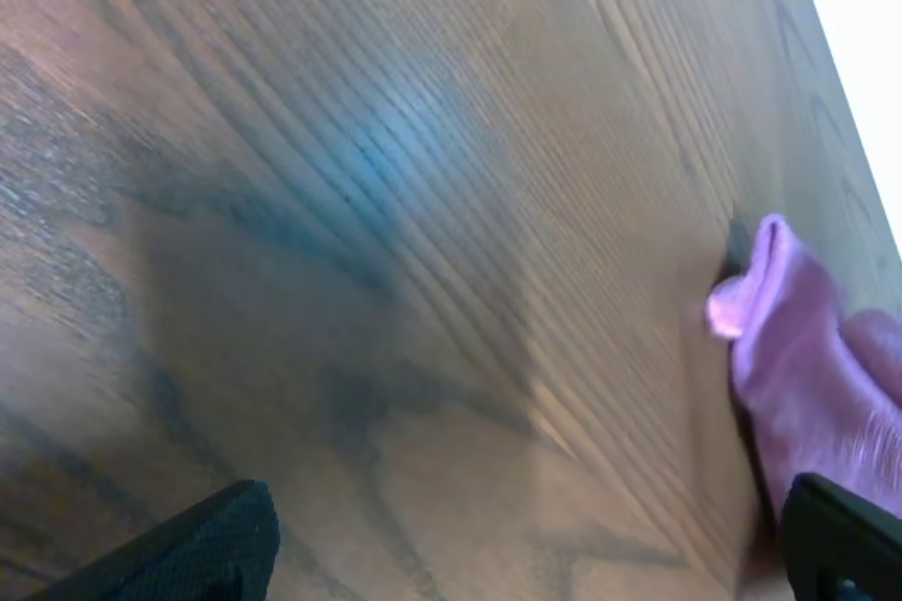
From the lens, the cloth at (873, 419) is about 250 millimetres away.
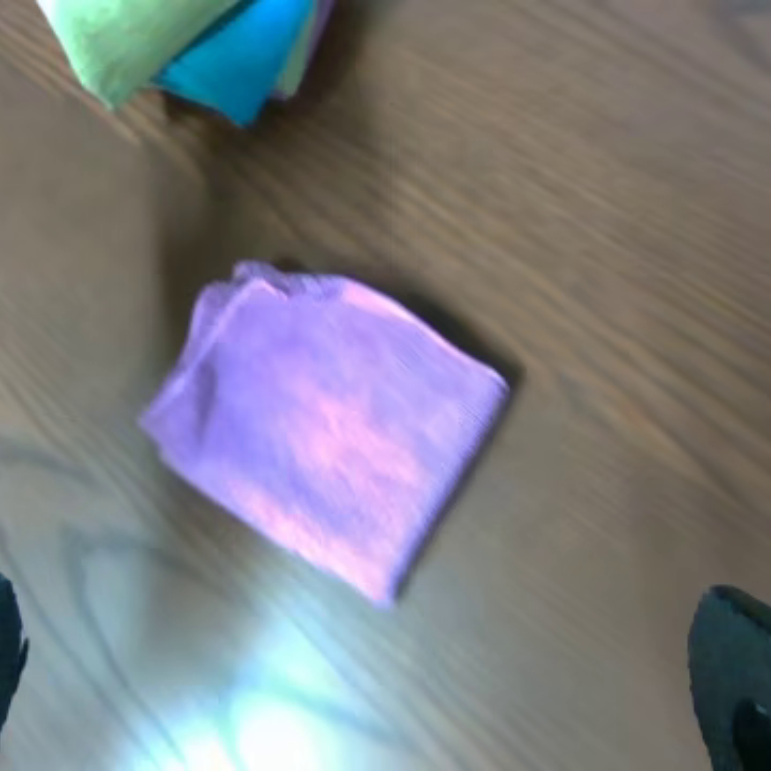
From the lens, the cloth at (320, 416) is about 339 millimetres away.
